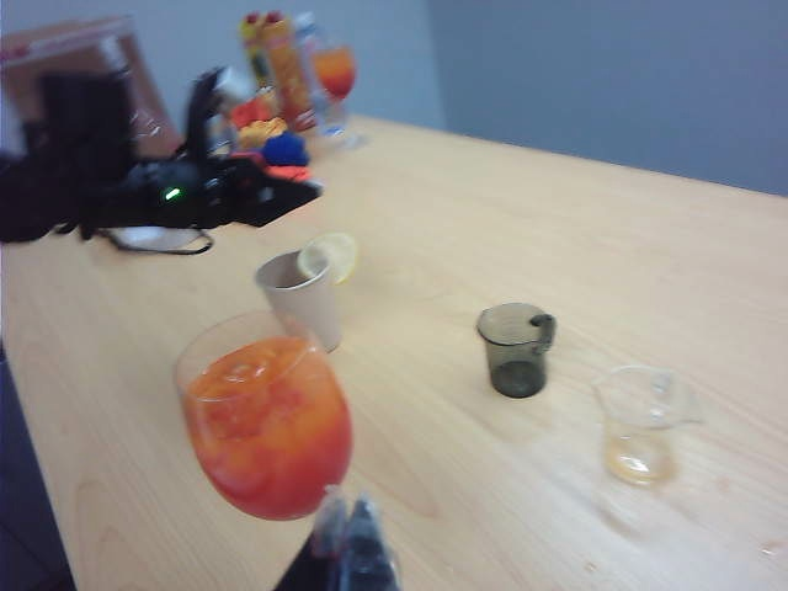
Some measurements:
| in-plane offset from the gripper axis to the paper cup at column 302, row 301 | Left by 9 centimeters and down by 20 centimeters |
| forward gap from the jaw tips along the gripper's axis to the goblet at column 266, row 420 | 11 centimeters |
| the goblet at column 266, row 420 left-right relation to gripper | Left |
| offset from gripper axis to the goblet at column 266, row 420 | Left by 5 centimeters and down by 9 centimeters |
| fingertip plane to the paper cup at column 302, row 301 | 38 centimeters |
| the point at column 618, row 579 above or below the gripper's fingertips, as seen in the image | Below |
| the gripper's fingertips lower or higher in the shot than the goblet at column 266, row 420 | Lower |
